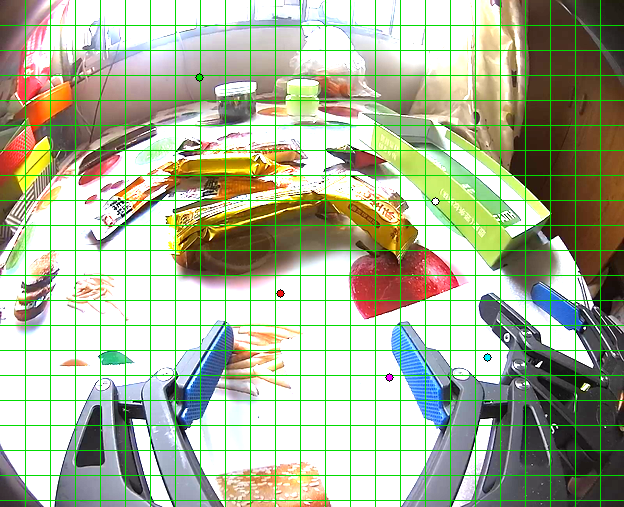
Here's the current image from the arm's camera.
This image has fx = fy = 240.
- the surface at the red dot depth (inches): 5
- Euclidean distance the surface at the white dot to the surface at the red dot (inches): 7
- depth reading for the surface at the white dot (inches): 8
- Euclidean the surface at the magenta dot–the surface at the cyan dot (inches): 3
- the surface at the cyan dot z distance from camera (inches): 4
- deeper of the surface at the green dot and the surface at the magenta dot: surface at the green dot
